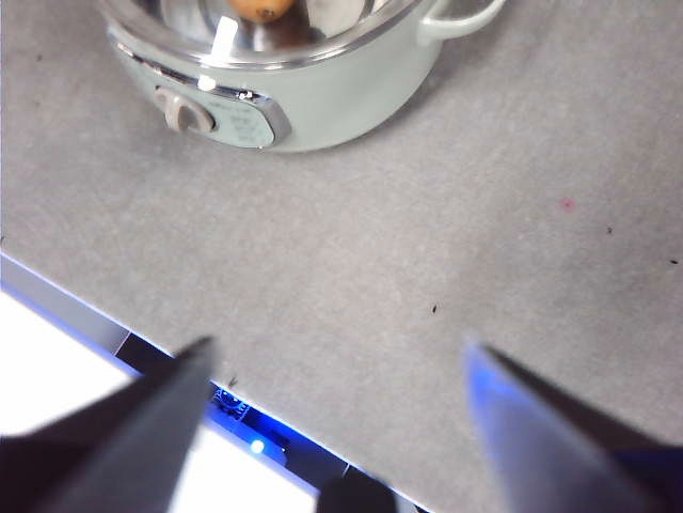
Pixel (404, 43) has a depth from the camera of 0.284 metres.
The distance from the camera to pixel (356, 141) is 0.396 metres.
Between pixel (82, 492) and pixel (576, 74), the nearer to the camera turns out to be pixel (82, 492).
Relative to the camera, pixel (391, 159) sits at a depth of 0.393 metres.
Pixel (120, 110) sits 0.404 metres from the camera.
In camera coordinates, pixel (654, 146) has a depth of 0.387 metres.
